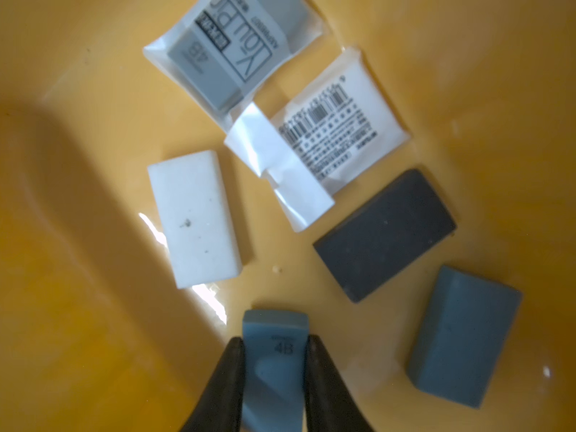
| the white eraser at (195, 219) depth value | 0.09 meters |
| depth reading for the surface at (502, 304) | 0.10 meters |
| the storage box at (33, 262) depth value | 0.08 meters |
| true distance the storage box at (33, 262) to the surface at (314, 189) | 0.10 meters |
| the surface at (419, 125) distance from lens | 0.09 meters |
